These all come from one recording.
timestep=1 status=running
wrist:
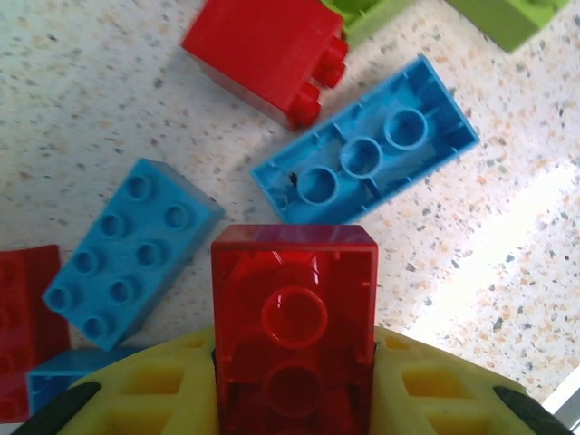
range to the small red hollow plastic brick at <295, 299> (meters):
0.070
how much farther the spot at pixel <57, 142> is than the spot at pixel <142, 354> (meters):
0.070
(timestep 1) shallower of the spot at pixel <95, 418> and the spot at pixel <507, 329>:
spot at pixel <95, 418>
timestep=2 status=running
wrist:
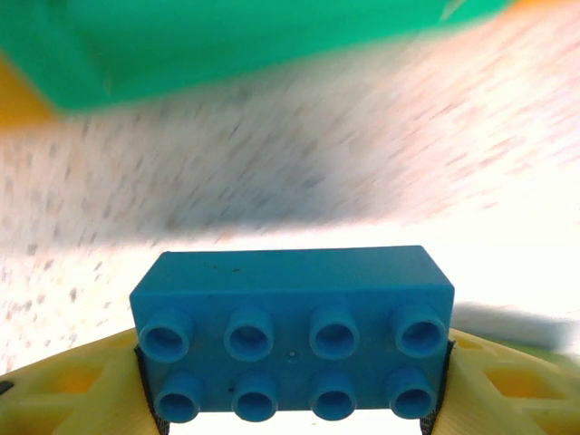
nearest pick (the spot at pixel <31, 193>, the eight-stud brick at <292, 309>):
eight-stud brick at <292, 309>
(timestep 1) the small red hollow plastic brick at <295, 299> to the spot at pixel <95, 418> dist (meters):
0.038
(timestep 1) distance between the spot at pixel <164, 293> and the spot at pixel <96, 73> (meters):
0.092
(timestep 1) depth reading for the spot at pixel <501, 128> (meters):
0.126
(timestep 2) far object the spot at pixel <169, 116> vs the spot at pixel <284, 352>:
spot at pixel <169, 116>
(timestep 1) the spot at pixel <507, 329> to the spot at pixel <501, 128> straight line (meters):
0.073
